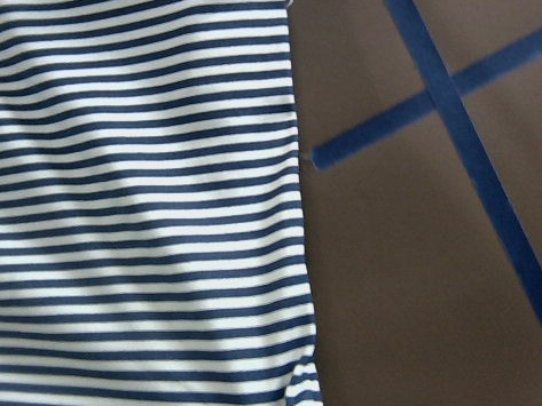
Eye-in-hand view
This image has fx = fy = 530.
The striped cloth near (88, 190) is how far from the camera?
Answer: It's about 21.8 centimetres away.
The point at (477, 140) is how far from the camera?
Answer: It's about 21.6 centimetres away.
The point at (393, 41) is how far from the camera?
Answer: It's about 21.0 centimetres away.
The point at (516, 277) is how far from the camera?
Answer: It's about 22.5 centimetres away.
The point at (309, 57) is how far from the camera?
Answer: It's about 21.1 centimetres away.
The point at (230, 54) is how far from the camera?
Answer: It's about 21.0 centimetres away.
